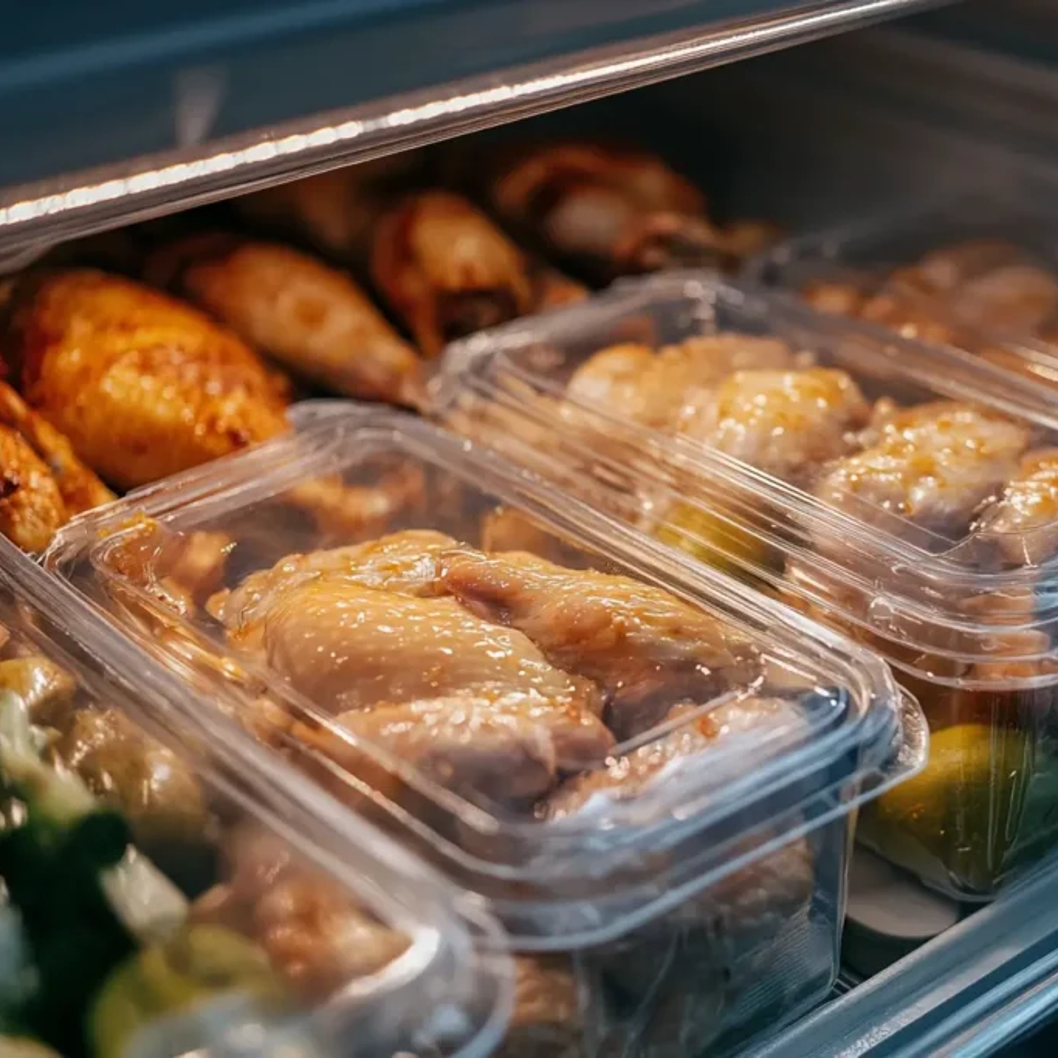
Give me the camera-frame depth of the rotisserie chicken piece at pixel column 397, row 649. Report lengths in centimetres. The rotisserie chicken piece at pixel column 397, row 649 sits about 51.2 centimeters away.
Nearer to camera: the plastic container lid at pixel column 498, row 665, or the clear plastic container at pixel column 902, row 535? The plastic container lid is in front.
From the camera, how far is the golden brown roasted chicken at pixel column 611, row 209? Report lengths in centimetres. 74.4 centimeters from the camera.
